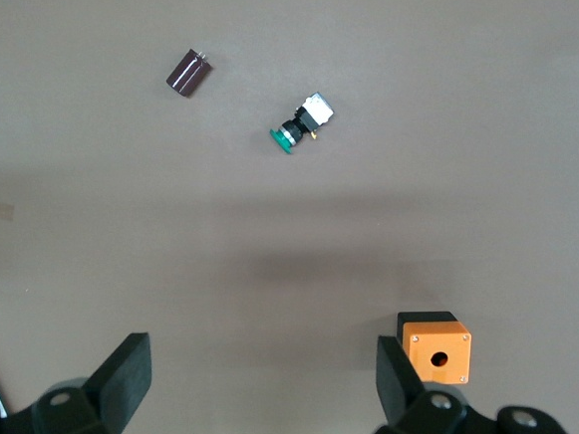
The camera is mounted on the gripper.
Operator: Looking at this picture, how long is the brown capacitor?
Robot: 2.1 inches
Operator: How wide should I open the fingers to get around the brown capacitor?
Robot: 1.3 inches
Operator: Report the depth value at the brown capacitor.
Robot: 18.3 inches
